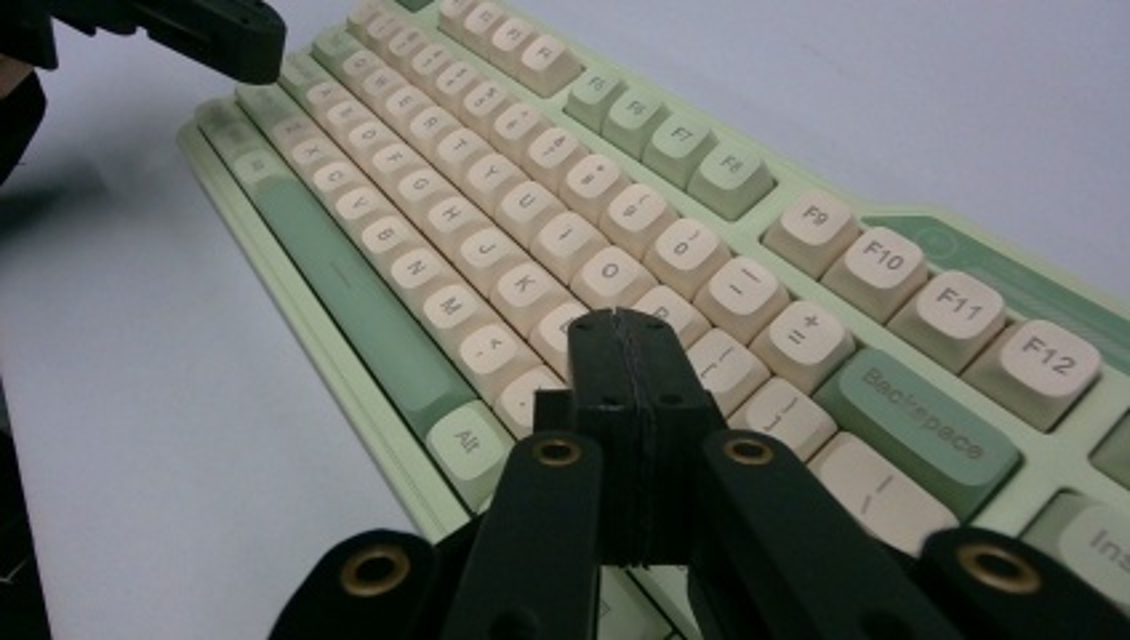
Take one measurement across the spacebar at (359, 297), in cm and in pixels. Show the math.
Real size ≈ 1.8 cm
Edges: (333, 319), (381, 280)
Size in pixels = sqrt((381 - 333)^2 + (319 - 280)^2) = 62 px
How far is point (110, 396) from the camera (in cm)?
19.7
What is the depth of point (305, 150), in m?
0.209
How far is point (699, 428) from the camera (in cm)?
7.4
